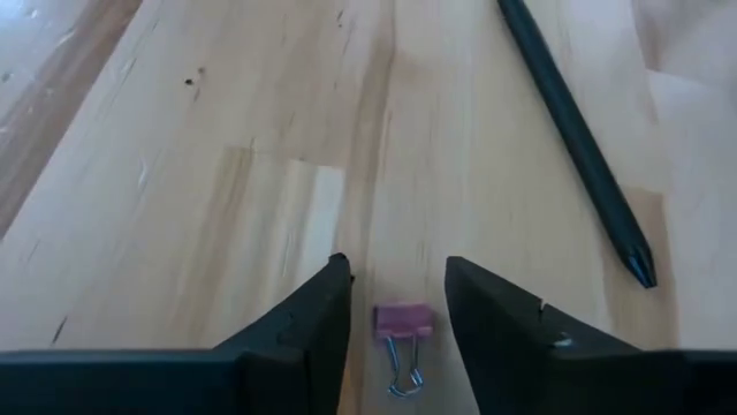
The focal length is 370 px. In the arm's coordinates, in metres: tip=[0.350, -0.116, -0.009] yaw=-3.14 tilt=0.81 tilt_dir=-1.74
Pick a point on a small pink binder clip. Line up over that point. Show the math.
Small pink binder clip: pixel (403, 321)
Where the gripper would land: (399, 281)
Error right in the picture ≈ 0.001 m
Error up in the picture ≈ -0.011 m
Picture right, in the arm's axes = (cos(yaw), sin(yaw)) = (cos(-3.14), sin(-3.14)) = (-1.000, -0.002)
Picture up, in the arm's axes = (-sin(yaw), cos(yaw)) = (0.002, -1.000)
Move = error right · picture right + error up · picture up = 0.001 · (-1.000, -0.002) + (-0.011) · (0.002, -1.000) = (-0.001, 0.011) m
New position = tip + move = (0.350, -0.116) + (-0.001, 0.011) = (0.349, -0.105) m
Length of the move = √((-0.001)² + 0.011²) = 0.011 m
Already lined up (within 0.02 m)? 0.011 < 0.02, so yes
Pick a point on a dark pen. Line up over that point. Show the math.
Dark pen: pixel (628, 240)
Where the gripper would land: (399, 281)
Error right in the picture ≈ 0.082 m
Error up in the picture ≈ 0.017 m
Picture right, in the arm's axes = (cos(yaw), sin(yaw)) = (cos(-3.14), sin(-3.14)) = (-1.000, -0.002)
Picture up, in the arm's axes = (-sin(yaw), cos(yaw)) = (0.002, -1.000)
Move = error right · picture right + error up · picture up = 0.082 · (-1.000, -0.002) + 0.017 · (0.002, -1.000) = (-0.082, -0.017) m
New position = tip + move = (0.350, -0.116) + (-0.082, -0.017) = (0.268, -0.133) m
Length of the move = √((-0.082)² + (-0.017)²) = 0.084 m
Already lined up (within 0.02 m)? 0.084 ≥ 0.02, so no
